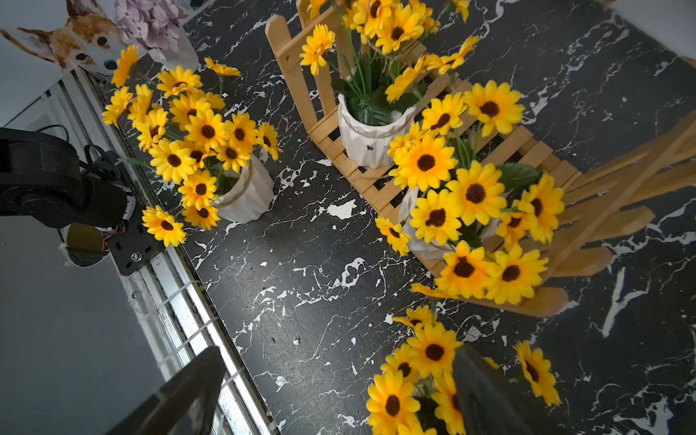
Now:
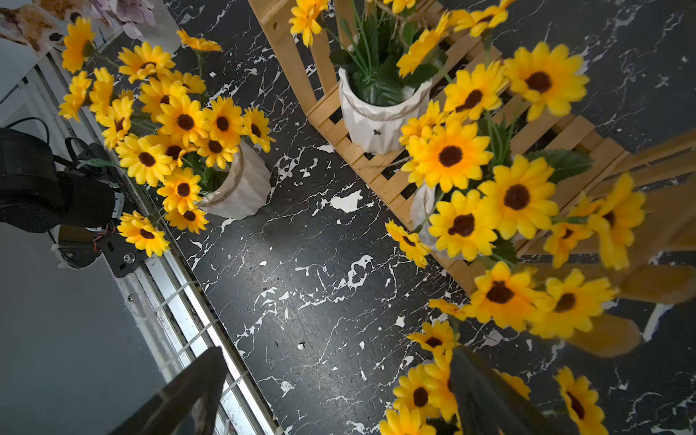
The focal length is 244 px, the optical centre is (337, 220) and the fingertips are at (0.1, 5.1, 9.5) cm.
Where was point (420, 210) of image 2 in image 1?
[405, 213]
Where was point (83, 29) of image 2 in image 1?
[131, 54]
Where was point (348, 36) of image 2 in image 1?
[346, 68]
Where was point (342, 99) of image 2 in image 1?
[340, 119]
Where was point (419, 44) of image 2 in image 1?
[402, 77]
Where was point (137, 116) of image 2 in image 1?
[169, 124]
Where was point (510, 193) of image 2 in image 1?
[470, 190]
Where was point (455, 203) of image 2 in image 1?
[430, 199]
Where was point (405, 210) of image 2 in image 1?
[394, 217]
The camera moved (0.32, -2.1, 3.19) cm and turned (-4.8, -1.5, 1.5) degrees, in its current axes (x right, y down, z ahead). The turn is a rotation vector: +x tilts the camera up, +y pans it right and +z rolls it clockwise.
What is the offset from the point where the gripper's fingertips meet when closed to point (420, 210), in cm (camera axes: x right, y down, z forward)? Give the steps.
In image 1: (405, 213)
Lens distortion: small
Corrected for the turn = (405, 213) rotated by (4.8, 1.5, -1.5) degrees = (412, 190)
Parallax in y = 190 - 210 = -20 px
Pixels from centre = 190 - 220 = -30 px
Depth = (focal length * move down - pixels from centre * move ahead) / parallax = (244 * (-2.1) - (-30) * 3.19) / (-20) = (-512.4 - (-95.7)) / (-20) = -416.7 / (-20) = 20.8 cm
Right of the camera = (x - centre x) * depth / focal length = (420 - 337) * 20.8 / 244 = 7.1 cm
Down from the camera = (y - centre y) * depth / focal length = (210 - 220) * 20.8 / 244 = -0.9 cm
From the fingertips = (right, down, depth) - fingertips = (7.1, -0.9, 20.8) - (0.1, 5.1, 9.5) = (7.0, -6.0, 11.3) cm
Between the fingers? no
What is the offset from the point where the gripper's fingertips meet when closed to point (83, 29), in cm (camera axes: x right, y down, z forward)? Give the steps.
In image 1: (131, 54)
Lens distortion: small
Corrected for the turn = (131, 54) rotated by (4.8, 1.5, -1.5) degrees = (125, 32)
Parallax in x = 125 - 83 = 42 px
Pixels from centre = 125 - 337 = -212 px
Depth = (focal length * move right - pixels from centre * move ahead) / parallax = (244 * 0.32 - (-212) * 3.19) / 42 = (78.08 - (-676.28)) / 42 = 754.36 / 42 = 18.0 cm
Right of the camera: about -18.8 cm
Down from the camera: about -13.2 cm
From the fingertips = (right, down, depth) - fingertips = (-18.8, -13.2, 18.0) - (0.1, 5.1, 9.5) = (-18.9, -18.3, 8.5) cm
Between the fingers? no
